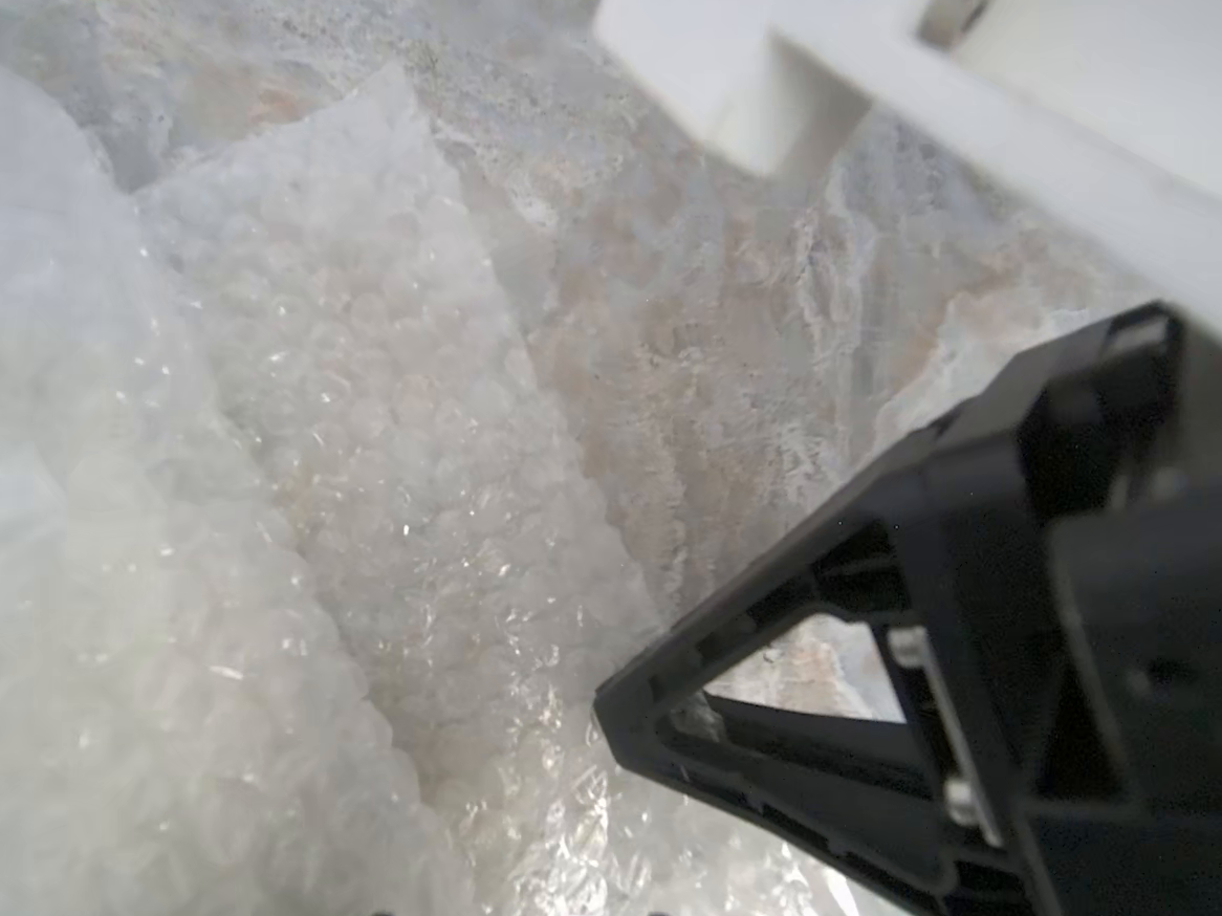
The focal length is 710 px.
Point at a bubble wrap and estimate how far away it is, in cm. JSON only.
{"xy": [477, 579], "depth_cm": 15.4}
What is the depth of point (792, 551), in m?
0.099
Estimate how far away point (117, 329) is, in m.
0.151
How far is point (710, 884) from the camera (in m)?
0.153
